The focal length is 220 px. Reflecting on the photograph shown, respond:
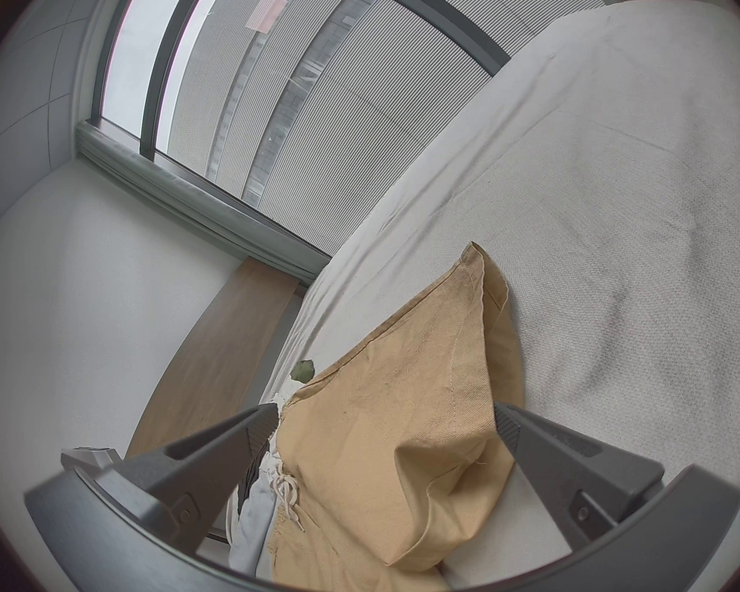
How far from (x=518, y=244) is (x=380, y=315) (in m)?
0.22

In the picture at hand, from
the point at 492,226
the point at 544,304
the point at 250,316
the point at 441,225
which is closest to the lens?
the point at 544,304

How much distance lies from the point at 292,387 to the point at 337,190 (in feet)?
3.40

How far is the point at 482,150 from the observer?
320 millimetres

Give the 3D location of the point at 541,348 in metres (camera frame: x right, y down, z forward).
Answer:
(0.106, 0.033, 0.114)

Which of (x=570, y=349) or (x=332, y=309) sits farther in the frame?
(x=332, y=309)

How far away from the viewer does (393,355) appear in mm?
252

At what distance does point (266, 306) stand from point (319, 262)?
1.400 feet

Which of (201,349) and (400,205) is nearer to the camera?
(400,205)

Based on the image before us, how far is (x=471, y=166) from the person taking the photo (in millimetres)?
327

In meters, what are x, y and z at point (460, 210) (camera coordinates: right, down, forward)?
(0.129, -0.123, 0.294)

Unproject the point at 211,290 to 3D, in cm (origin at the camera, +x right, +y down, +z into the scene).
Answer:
(-94.9, -3.0, 118.2)

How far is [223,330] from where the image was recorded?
105.7 centimetres

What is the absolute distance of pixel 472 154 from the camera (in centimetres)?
34.5

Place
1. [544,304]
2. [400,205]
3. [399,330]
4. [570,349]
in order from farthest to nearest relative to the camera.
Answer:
[400,205], [399,330], [544,304], [570,349]

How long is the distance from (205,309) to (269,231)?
1.917ft

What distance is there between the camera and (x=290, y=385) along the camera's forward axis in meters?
0.50

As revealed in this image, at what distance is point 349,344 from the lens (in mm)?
401

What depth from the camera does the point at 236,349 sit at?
3.407 feet

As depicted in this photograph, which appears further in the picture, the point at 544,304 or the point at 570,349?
the point at 544,304

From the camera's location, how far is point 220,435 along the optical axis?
0.186 feet

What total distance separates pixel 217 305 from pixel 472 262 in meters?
1.32

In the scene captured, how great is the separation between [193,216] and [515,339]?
1.67 m
